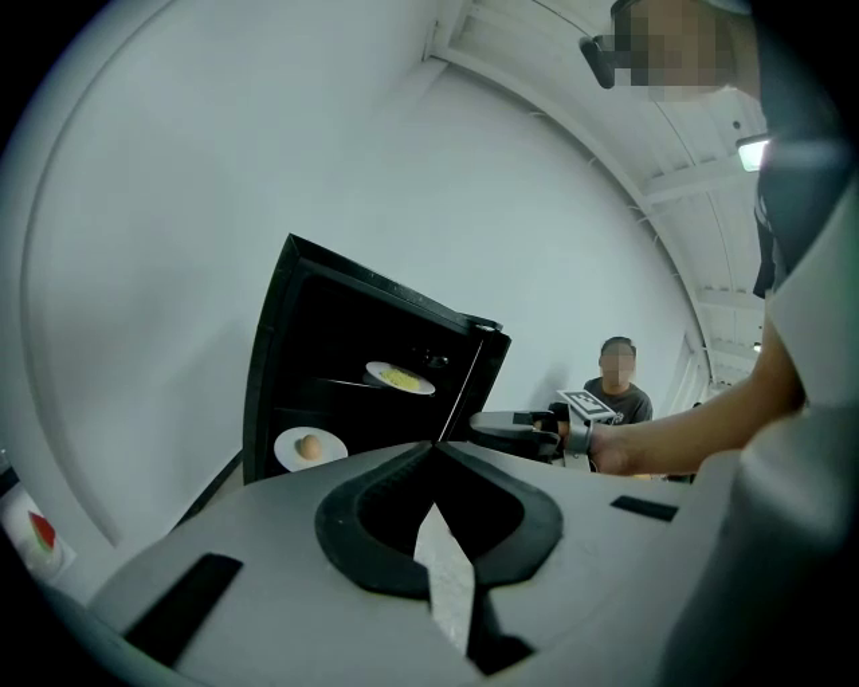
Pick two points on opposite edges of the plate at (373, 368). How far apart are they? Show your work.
Physical size ≈ 14.7 cm
Opposite edges: (367, 367), (434, 390)
Apparent size = √((434 − 367)² + (390 − 367)²) = 71 px
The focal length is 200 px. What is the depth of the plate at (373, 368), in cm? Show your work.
Depth = focal length × physical size / apparent size = 200 × 14.7 / 71 = 41.4 cm
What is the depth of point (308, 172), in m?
0.584
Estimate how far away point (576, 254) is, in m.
1.114
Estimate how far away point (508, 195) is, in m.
0.958
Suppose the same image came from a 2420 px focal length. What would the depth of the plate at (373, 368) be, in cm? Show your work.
Depth = focal length × physical size / apparent size = 2420 × 14.7 / 71 = 501.0 cm
